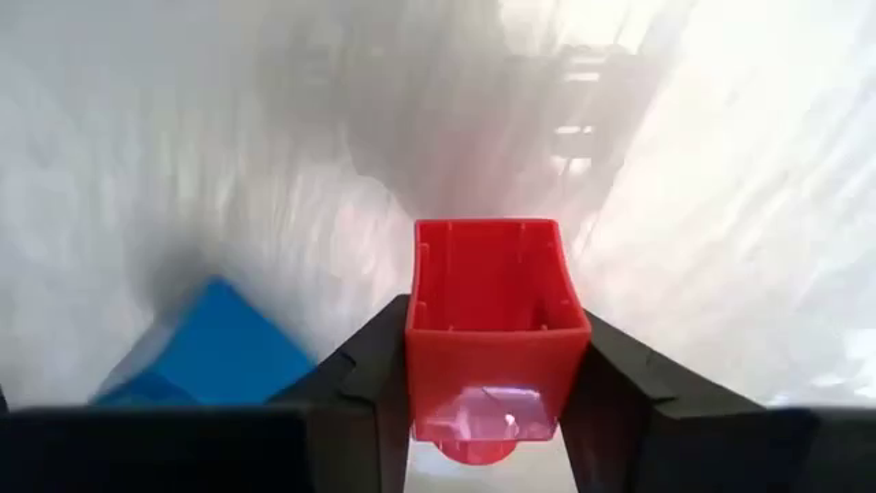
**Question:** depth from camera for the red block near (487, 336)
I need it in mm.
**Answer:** 77 millimetres

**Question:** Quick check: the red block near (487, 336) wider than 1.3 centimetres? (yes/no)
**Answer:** yes

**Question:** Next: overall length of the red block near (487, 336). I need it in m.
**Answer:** 0.052 metres

